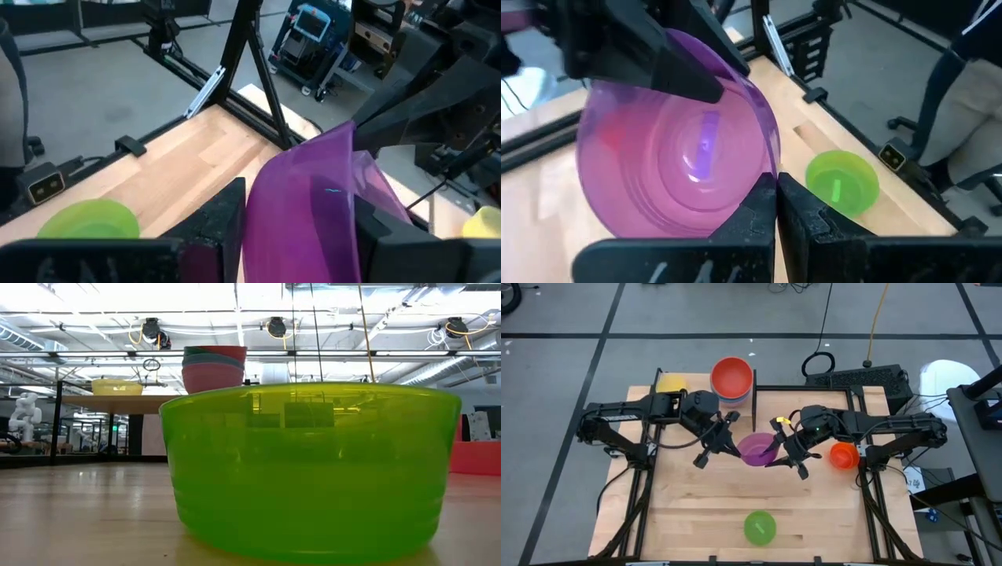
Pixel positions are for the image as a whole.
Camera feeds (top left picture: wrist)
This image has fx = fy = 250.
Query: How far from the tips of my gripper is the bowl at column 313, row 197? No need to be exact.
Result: Around 3 cm, I'd say.
